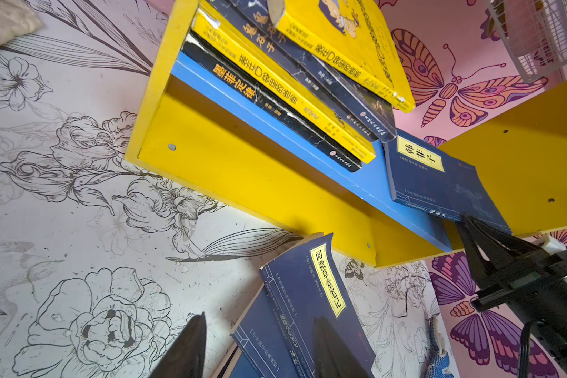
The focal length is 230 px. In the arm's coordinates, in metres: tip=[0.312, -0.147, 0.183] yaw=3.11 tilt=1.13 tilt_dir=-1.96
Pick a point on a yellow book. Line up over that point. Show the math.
Yellow book: at (337, 25)
Spot straight below the gripper: (142, 342)
Gap right in the picture ≈ 0.051 m
Gap up in the picture ≈ 0.215 m
Picture right, in the arm's axes = (cos(yaw), sin(yaw)) = (cos(3.11), sin(3.11)) = (-1.000, 0.032)
Picture up, in the arm's axes = (-sin(yaw), cos(yaw)) = (-0.032, -1.000)
Move = gap right × picture right + gap up × picture up = 0.051 × (-1.000, 0.032) + 0.215 × (-0.032, -1.000) = (-0.058, -0.213) m
Target = tip + move = (0.312, -0.147) + (-0.058, -0.213) = (0.254, -0.360) m
Length of the move = √((-0.058)² + (-0.213)²) = 0.221 m
Lined up already (within 0.02 m)? 0.221 ≥ 0.02, so no
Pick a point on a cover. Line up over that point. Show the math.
Cover: at (259, 337)
Spot straight below the gripper: (142, 342)
Gap right in the picture ≈ 0.107 m
Gap up in the picture ≈ 0.004 m
Picture right, in the arm's axes = (cos(yaw), sin(yaw)) = (cos(3.11), sin(3.11)) = (-1.000, 0.032)
Picture up, in the arm's axes = (-sin(yaw), cos(yaw)) = (-0.032, -1.000)
Move = gap right × picture right + gap up × picture up = 0.107 × (-1.000, 0.032) + 0.004 × (-0.032, -1.000) = (-0.107, -0.001) m
Target = tip + move = (0.312, -0.147) + (-0.107, -0.001) = (0.205, -0.148) m
Length of the move = √((-0.107)² + (-0.001)²) = 0.107 m
Lined up already (within 0.02 m)? 0.107 ≥ 0.02, so no
